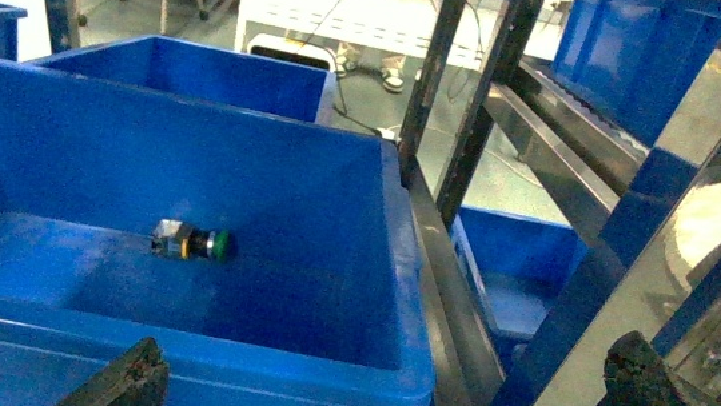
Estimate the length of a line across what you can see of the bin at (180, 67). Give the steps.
Physical span ≈ 35.9 cm
Opposite edges: (84, 48), (333, 99)
Span in the image = sqrt((333 - 84)^2 + (99 - 48)^2) = 254 px
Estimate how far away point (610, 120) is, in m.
0.788
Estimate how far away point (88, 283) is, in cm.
52.5
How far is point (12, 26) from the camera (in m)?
0.947
